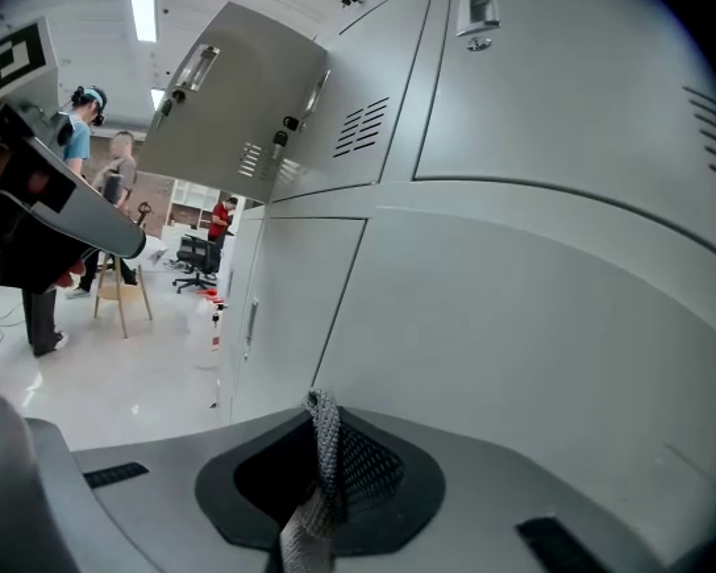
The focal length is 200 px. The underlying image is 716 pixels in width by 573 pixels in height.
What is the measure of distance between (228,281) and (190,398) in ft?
2.316

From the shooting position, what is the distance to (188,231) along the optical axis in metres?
2.582

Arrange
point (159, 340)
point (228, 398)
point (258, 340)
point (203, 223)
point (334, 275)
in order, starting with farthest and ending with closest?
point (203, 223), point (159, 340), point (228, 398), point (258, 340), point (334, 275)

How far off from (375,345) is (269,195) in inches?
14.59

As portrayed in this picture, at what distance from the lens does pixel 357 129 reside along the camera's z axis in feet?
0.608

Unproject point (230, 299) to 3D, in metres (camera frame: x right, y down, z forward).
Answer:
(-0.357, 0.032, 0.492)

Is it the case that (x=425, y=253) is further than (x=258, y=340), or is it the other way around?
(x=258, y=340)

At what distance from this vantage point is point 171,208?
2.459m

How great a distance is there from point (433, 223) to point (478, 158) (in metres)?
0.057

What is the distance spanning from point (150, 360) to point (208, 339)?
422 mm

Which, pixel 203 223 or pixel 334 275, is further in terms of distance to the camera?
pixel 203 223

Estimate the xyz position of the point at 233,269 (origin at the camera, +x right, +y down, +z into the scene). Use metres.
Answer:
(-0.357, -0.056, 0.509)

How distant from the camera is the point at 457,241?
8.9cm

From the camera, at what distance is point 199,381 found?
2.643 feet

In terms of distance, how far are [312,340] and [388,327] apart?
106 mm

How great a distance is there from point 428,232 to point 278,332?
221 millimetres

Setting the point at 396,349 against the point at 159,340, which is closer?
the point at 396,349

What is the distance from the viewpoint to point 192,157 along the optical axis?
239mm

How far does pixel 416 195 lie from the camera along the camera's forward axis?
130 millimetres

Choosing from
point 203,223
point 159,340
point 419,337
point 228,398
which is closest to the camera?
point 419,337

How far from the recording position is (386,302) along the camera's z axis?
0.111 meters

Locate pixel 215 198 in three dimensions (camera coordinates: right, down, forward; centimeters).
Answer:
(-251.2, -166.7, 293.0)

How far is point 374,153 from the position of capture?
16.3 cm
